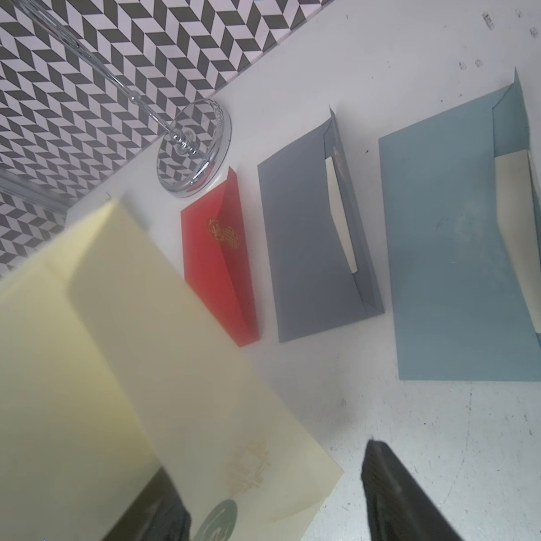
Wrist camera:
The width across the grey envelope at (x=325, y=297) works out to 106 millimeters.
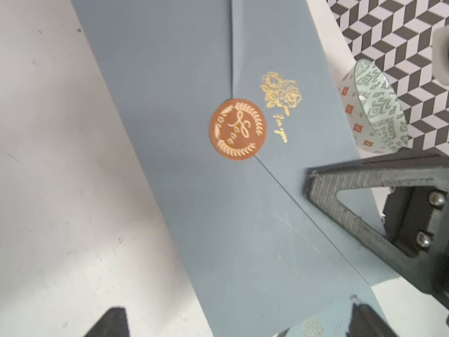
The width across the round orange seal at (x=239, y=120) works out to 29 millimeters.
